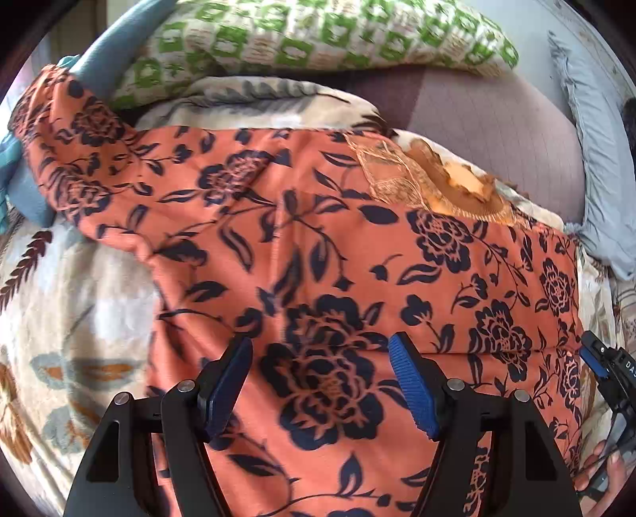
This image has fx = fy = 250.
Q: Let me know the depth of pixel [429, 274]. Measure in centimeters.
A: 16.5 cm
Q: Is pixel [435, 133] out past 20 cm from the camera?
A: yep
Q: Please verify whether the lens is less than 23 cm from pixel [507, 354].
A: yep
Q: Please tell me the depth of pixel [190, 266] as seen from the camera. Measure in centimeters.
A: 14.5 cm
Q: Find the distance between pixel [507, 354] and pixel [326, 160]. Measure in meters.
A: 0.231 m
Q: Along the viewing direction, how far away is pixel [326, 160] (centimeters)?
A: 21.2 cm
